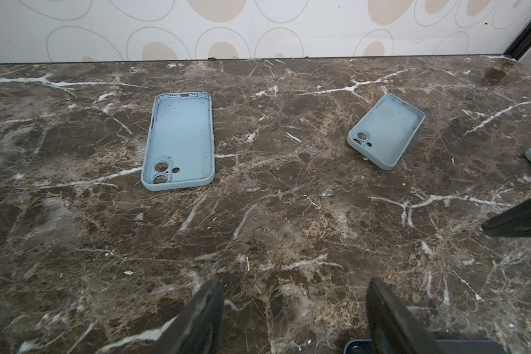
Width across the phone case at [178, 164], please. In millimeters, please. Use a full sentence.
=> To fit around the phone case at [178, 164], the fingers should spread 79 mm.
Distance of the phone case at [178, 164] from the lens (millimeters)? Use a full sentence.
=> Seen from the camera, the phone case at [178, 164] lies at a depth of 262 mm.
